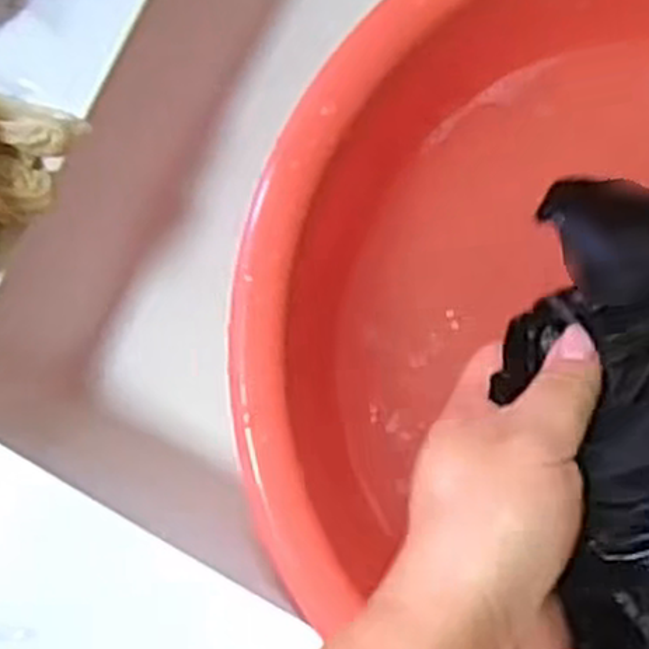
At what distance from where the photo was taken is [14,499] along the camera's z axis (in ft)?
1.451

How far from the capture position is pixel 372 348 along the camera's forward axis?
473 mm

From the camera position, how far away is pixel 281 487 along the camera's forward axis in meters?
0.406

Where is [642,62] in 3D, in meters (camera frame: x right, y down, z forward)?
(0.136, -0.112, 0.479)

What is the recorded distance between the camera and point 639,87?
48.4 cm

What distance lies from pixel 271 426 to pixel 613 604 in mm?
137

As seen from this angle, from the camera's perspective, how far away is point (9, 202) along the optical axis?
15.80 inches

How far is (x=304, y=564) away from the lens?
0.402m

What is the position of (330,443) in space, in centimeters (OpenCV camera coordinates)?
(0.2, 5.2, 46.3)

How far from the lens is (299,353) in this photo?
457mm

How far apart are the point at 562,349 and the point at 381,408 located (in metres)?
0.121

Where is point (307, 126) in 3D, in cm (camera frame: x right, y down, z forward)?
(-0.7, -7.3, 40.7)

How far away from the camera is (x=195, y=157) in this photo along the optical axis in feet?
1.655

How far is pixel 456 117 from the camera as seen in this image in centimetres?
47.3

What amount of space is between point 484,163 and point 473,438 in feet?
0.565

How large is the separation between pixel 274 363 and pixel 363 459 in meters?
0.083
